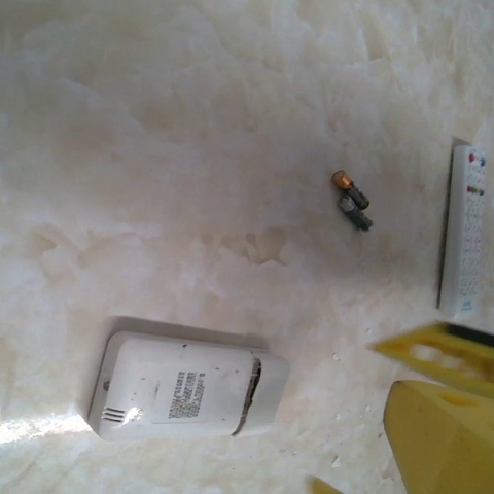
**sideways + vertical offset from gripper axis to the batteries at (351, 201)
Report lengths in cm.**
right: 12 cm, down: 3 cm

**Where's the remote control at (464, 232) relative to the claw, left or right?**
right

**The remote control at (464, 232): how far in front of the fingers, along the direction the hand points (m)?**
about 0.31 m

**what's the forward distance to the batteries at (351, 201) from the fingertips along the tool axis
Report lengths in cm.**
about 23 cm

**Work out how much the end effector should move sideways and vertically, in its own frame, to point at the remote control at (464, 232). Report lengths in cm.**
right: 28 cm, down: 9 cm

